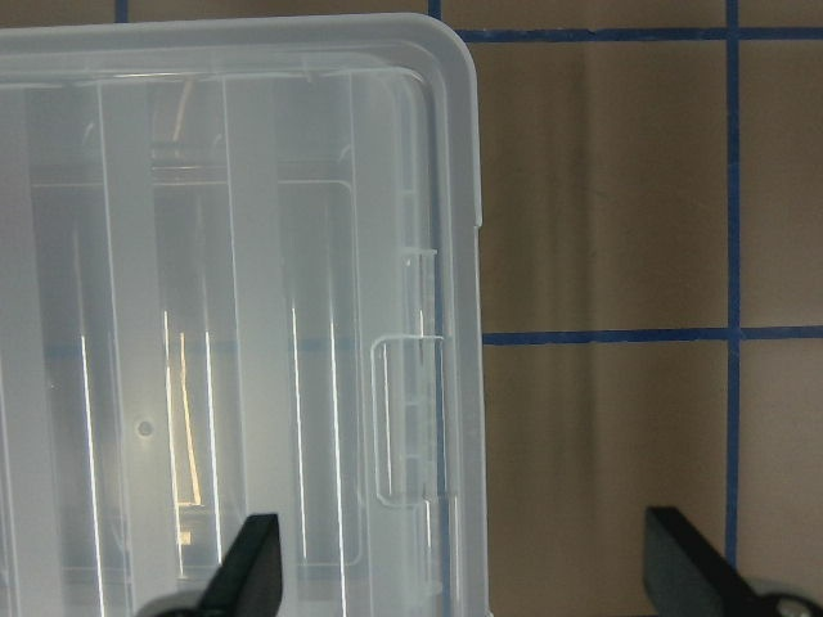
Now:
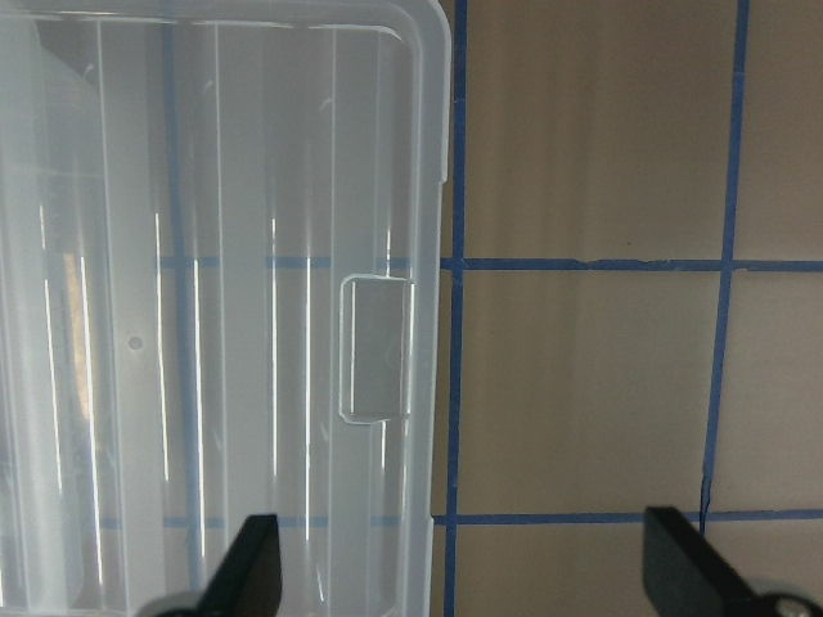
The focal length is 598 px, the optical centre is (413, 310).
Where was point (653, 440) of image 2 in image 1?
out of view
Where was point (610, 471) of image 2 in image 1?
out of view
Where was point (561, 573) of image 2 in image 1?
out of view
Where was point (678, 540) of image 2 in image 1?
on the gripper
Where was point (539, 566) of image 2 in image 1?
out of view
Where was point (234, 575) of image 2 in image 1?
on the gripper
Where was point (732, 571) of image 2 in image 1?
on the gripper
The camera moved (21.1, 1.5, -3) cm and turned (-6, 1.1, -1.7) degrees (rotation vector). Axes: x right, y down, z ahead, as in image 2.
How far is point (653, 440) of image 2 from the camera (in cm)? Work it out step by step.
Same point in image 1: out of view, so can't triangulate
Depth: about 55.3 cm
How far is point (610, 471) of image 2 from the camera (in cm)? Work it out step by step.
Same point in image 1: out of view, so can't triangulate
Depth: about 55.8 cm
